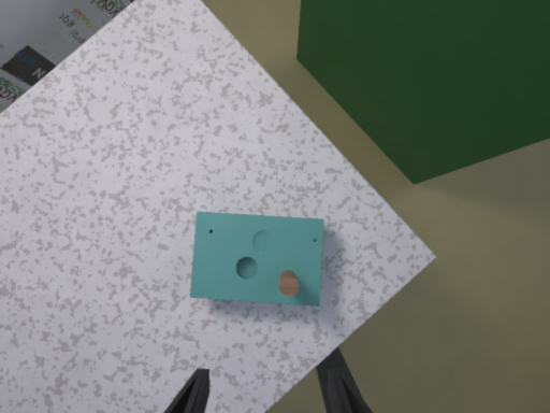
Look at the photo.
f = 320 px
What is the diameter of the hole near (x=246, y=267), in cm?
3 centimeters

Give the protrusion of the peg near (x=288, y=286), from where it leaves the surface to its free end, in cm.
6 centimeters

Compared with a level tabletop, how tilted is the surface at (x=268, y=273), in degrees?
0 degrees

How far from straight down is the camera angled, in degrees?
4 degrees

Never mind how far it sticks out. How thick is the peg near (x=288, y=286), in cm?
2 centimeters

